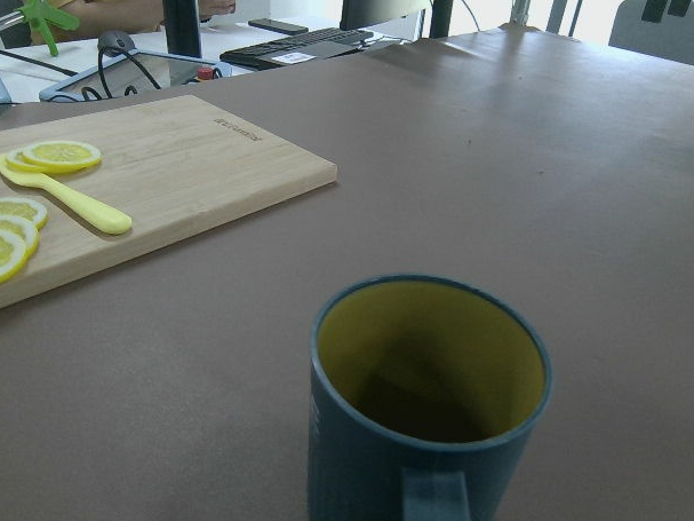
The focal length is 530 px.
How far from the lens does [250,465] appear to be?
246 mm

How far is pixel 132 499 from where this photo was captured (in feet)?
0.749

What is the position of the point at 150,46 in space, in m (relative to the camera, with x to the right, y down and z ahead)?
(-0.437, -0.476, 1.186)

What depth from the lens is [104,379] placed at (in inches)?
11.07

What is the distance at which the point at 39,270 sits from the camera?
12.74 inches

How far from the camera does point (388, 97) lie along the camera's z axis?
0.723 metres

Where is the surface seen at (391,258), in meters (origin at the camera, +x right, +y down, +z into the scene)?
(0.033, -0.002, 0.399)

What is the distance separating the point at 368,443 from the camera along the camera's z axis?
149mm

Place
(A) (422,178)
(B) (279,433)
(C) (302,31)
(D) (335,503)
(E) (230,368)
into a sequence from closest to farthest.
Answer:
(D) (335,503) → (B) (279,433) → (E) (230,368) → (A) (422,178) → (C) (302,31)

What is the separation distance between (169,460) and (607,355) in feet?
0.849

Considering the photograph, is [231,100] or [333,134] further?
[231,100]

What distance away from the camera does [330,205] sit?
0.458 m

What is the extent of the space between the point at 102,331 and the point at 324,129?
36.7cm

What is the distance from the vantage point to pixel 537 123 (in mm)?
687

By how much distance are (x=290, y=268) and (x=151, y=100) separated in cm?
36.6

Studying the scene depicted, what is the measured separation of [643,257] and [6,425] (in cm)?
44.7

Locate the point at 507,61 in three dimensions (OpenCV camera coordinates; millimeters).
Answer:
(291, -362, 962)

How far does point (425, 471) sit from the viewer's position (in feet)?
0.480

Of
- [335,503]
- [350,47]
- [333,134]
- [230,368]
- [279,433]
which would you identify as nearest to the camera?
[335,503]

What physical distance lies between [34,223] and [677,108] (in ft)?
2.827

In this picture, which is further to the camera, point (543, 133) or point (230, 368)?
point (543, 133)

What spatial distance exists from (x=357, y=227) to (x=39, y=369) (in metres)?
0.241

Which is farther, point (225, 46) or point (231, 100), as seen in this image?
point (225, 46)
